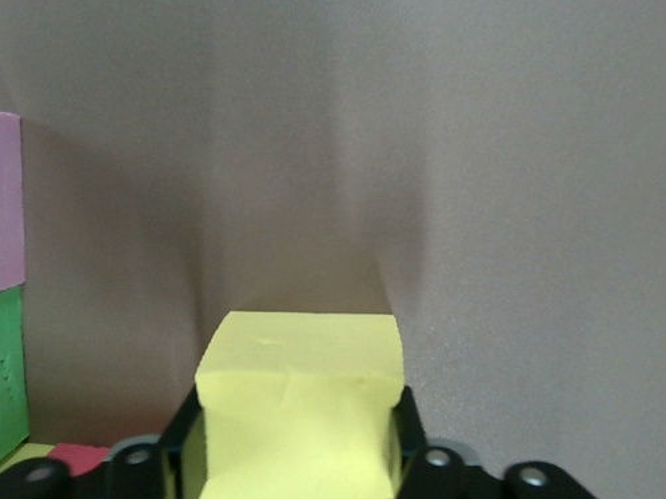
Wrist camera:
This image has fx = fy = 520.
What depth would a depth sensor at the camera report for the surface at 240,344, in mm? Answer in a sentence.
I'd estimate 161 mm.
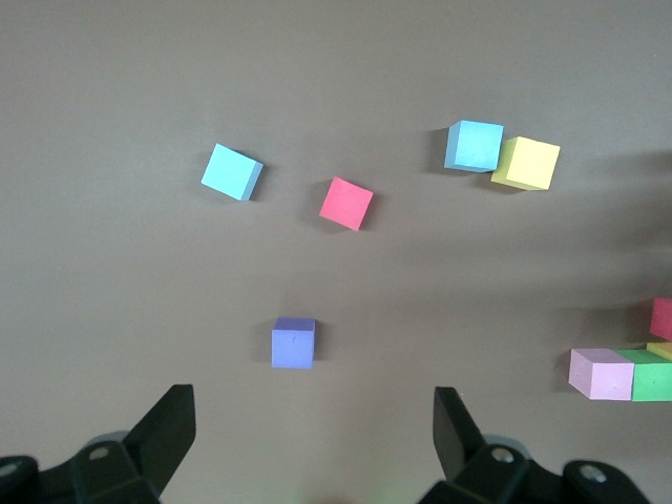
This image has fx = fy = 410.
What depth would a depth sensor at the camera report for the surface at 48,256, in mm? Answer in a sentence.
I'd estimate 639 mm.
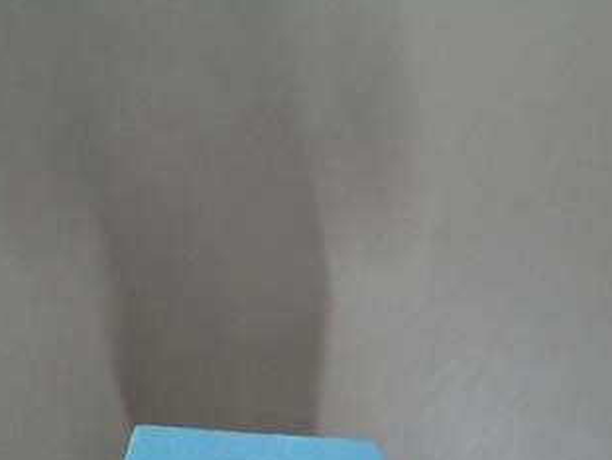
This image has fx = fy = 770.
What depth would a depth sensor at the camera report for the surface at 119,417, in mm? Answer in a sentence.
I'd estimate 253 mm.
